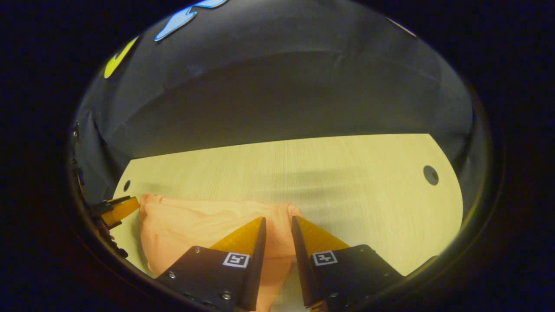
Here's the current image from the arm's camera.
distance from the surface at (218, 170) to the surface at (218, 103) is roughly 7 inches
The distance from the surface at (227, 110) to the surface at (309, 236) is 12 inches.
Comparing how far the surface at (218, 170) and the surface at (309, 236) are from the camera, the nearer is the surface at (309, 236).
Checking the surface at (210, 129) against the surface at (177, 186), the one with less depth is the surface at (177, 186).
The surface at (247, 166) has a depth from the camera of 12 inches.
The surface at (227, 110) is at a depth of 11 inches.
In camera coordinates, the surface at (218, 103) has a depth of 11 inches.
